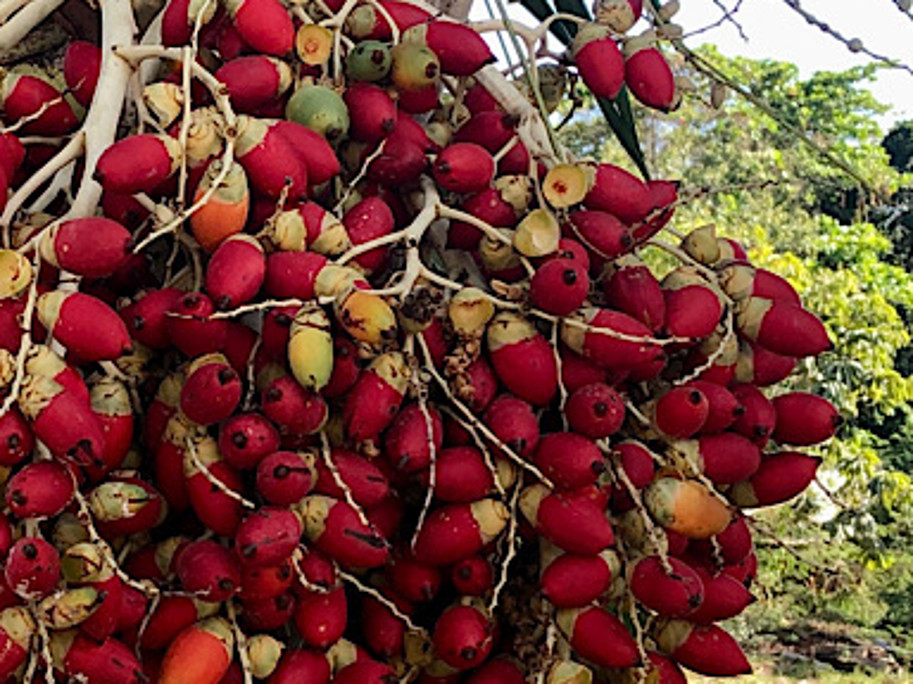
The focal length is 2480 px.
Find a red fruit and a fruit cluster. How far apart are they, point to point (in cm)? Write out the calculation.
Red fruit: pixel (460, 530), depth ~ 101.2 cm
Fruit cluster: pixel (265, 426), depth ~ 98.2 cm
Offset across the image ~ 9.0 cm
Depth offset = 101.2 - 98.2 = 3.0 cm
Total distance = sqrt(offset across the image**2 + depth offset**2) = sqrt(9.0**2 + 3.0**2) = 9.5 cm
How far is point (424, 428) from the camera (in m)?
1.005
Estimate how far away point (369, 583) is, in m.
1.048
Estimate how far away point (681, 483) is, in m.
1.025
